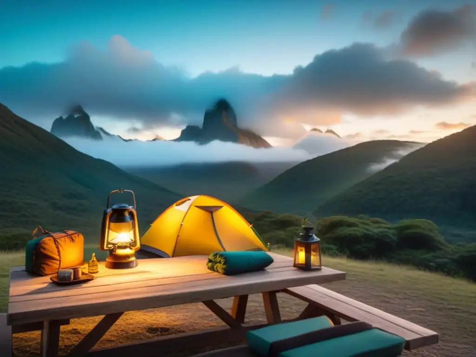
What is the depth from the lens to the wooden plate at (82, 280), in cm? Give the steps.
Edges: (50, 279), (94, 278)
Physical size parallel to the image plane: about 28.0 cm
Apparent size = sqrt((94 - 50)^2 + (279 - 278)^2) = 44 px
Focal length: about 400 px
Depth = focal length * physical size / apparent size = 400 * 28.0 / 44 = 254.5 cm
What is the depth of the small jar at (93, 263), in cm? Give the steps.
Edges: (93, 252), (93, 273)
Physical size parallel to the image plane: about 14.4 cm
Apparent size = 273 - 252 = 21 px
Depth = focal length * physical size / apparent size = 400 * 14.4 / 21 = 274.3 cm
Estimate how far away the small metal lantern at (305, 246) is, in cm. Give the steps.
Edges: (307, 223), (307, 270)
Physical size parallel to the image plane: about 34.9 cm
Apparent size = 270 - 223 = 47 px
Depth = focal length * physical size / apparent size = 400 * 34.9 / 47 = 297.0 cm
